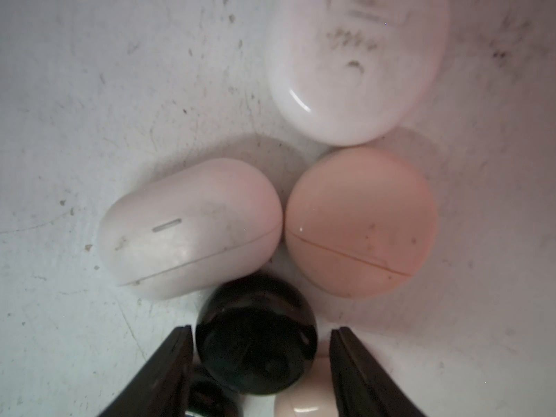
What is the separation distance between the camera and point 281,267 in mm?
101

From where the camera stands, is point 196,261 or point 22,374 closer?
point 196,261

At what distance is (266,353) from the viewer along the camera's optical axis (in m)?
0.088

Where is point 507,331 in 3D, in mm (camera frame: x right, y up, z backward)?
(100, -50, -108)

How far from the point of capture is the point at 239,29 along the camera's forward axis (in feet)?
0.247

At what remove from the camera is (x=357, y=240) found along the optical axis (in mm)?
76

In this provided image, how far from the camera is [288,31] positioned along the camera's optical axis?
0.199 feet

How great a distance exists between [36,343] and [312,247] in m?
0.151

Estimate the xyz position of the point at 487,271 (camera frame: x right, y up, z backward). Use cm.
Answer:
(8.5, -2.4, -10.0)

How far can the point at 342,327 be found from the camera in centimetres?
9.4

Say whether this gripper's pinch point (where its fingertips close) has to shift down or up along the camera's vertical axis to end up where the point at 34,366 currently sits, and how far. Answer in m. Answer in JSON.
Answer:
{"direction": "down", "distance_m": 0.029}

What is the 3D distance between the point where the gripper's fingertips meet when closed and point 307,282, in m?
0.028

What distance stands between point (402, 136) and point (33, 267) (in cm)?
16.5

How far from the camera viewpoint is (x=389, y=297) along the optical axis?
0.105 metres

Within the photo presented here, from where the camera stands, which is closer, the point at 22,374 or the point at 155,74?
the point at 155,74

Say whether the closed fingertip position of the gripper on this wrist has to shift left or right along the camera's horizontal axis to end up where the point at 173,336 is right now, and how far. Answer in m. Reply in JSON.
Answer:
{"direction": "left", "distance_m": 0.034}

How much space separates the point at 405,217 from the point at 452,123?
0.039 meters

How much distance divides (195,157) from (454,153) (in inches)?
3.72

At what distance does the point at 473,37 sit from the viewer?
0.255ft

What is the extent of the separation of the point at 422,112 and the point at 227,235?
0.255 ft

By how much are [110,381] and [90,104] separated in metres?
0.130

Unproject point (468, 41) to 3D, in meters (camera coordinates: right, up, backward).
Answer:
(0.061, 0.050, -0.078)

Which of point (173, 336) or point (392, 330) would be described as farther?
point (392, 330)

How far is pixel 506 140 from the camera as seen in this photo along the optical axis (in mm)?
86

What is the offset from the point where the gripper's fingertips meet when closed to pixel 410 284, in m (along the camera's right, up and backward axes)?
(0.061, 0.020, -0.007)
